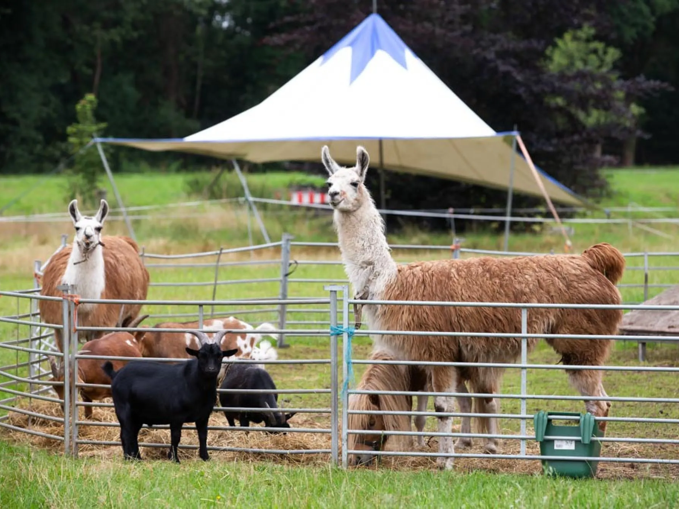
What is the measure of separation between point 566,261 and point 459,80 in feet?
123

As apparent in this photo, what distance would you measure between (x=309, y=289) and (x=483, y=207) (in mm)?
20670

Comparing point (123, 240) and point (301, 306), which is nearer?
point (123, 240)

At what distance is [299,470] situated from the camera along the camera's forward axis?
12149mm

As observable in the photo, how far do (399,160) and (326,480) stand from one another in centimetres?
2287

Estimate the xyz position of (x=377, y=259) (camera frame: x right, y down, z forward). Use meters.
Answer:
(0.28, 0.03, 14.34)

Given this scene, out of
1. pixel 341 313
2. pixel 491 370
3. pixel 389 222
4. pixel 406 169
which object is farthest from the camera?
pixel 389 222

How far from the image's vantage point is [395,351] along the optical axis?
1385 cm

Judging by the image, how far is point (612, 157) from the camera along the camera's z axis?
170ft

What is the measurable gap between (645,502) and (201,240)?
31.4m

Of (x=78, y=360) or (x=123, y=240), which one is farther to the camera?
(x=123, y=240)

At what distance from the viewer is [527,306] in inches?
471

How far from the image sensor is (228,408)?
13.2m

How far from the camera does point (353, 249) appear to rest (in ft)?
47.3

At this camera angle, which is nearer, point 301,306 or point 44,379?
point 44,379

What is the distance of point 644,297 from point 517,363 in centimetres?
746

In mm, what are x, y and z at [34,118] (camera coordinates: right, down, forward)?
(-12309, -5477, 79713)

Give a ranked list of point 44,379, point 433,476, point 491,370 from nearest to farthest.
point 433,476
point 491,370
point 44,379

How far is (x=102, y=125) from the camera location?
52732mm

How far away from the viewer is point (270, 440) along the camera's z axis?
14415mm

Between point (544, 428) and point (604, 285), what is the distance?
211 cm

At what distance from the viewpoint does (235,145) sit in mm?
31488

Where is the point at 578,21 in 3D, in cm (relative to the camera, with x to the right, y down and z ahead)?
(655, -637, 5408)
